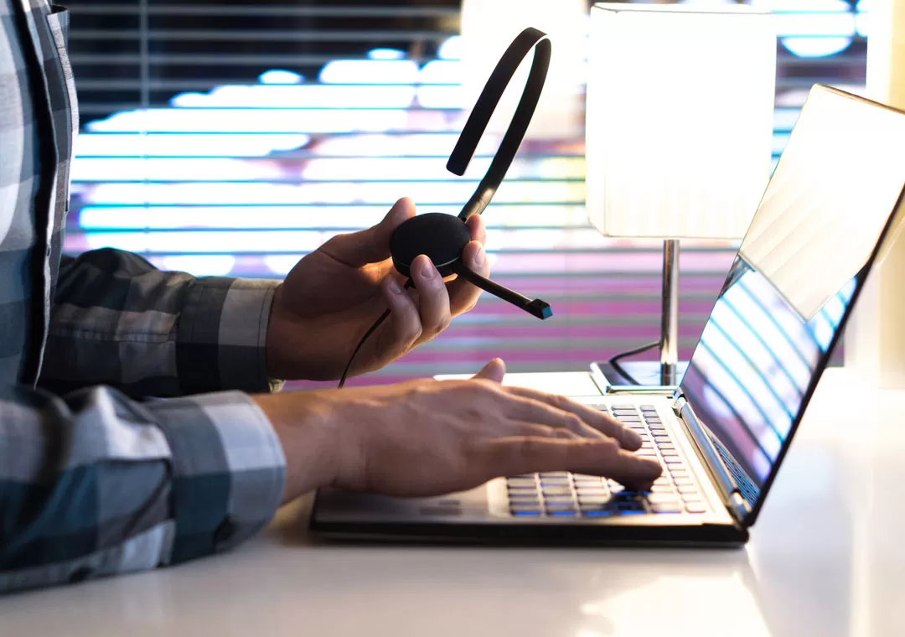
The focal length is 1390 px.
Planning a pinch grasp on the lamp stand at 667,337: how wide is it? Tell me briefly.
=> Best guess: 3.2 inches.
I'd like the distance from the camera to the lamp stand at 667,337. Tell me briefly.
=> Close to 49.0 inches.
Check which of the shirt sleeve at 155,328 and the laptop keyboard is farther from the camera. Tell me briefly.
=> The shirt sleeve, by depth.
